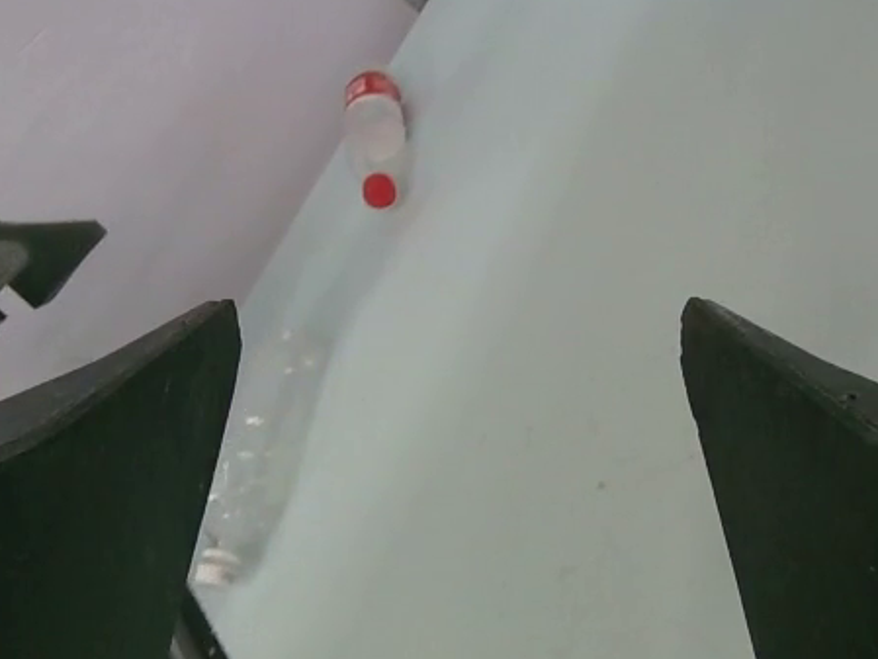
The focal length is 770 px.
Q: Determine the physical width of the bottle @ (374, 128).
A: Roughly 0.063 metres
Q: What is the Euclidean distance between the red cap @ (380, 190) and the bottle @ (374, 128)?
A: Roughly 0.105 metres
Q: what depth is the bottle @ (374, 128) at
A: Roughly 0.807 metres
